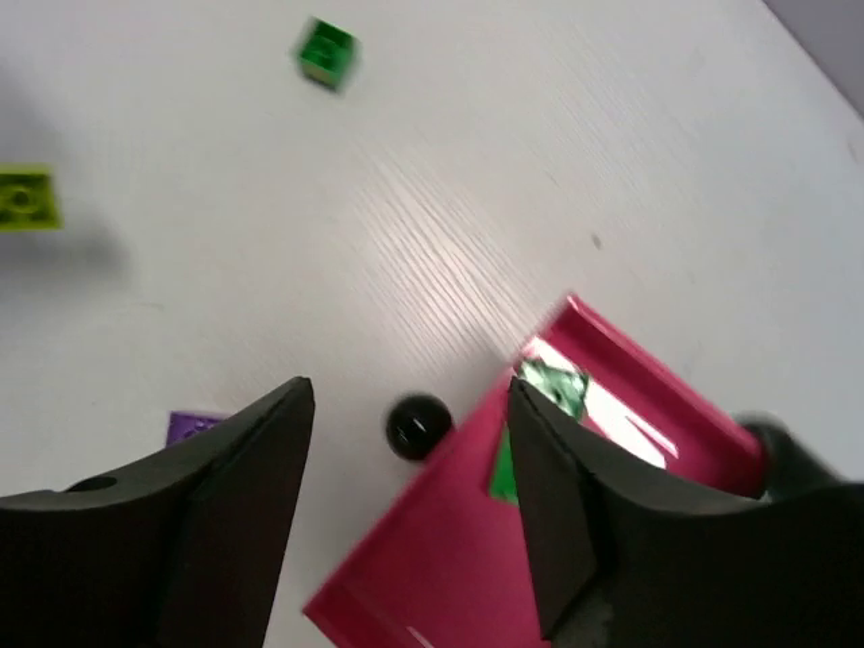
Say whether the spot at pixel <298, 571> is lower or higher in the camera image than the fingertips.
lower
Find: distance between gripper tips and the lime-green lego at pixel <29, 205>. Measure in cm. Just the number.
25.3
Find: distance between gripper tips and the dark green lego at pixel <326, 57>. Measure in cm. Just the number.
30.5
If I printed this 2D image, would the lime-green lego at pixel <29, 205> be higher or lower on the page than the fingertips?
higher
